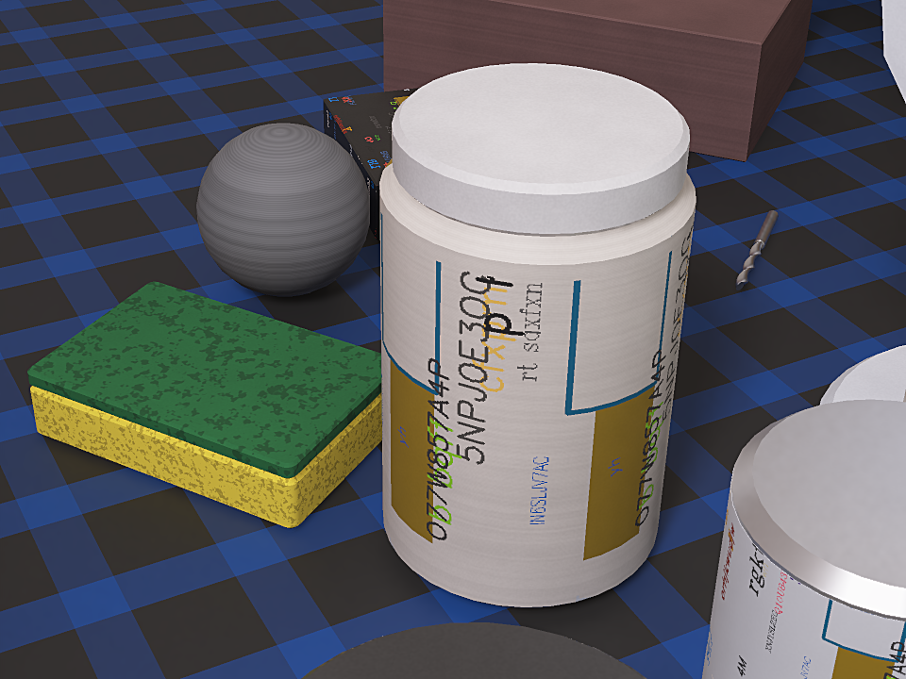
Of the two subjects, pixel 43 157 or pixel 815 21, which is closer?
pixel 43 157

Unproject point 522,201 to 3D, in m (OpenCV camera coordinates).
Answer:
(0.017, -0.034, 0.376)

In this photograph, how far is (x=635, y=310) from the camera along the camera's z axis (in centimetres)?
39.8

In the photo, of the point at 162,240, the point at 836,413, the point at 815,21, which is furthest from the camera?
the point at 815,21

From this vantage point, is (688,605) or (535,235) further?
(688,605)

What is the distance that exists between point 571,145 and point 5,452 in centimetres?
23.4

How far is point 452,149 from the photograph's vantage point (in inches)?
15.36

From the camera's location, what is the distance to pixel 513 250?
383mm

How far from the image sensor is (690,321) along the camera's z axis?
0.589 meters

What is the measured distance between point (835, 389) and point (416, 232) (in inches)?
6.69

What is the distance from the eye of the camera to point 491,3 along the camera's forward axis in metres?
0.714

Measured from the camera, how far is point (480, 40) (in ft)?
2.381

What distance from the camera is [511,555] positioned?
1.424 ft

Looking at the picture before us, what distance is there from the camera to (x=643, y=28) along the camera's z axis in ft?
2.266

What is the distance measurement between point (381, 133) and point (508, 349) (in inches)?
11.28

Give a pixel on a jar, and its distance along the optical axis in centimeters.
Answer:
(530, 328), 39.2 centimeters

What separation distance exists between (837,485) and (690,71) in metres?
0.397

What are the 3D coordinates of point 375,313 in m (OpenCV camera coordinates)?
(-0.030, -0.010, 0.589)
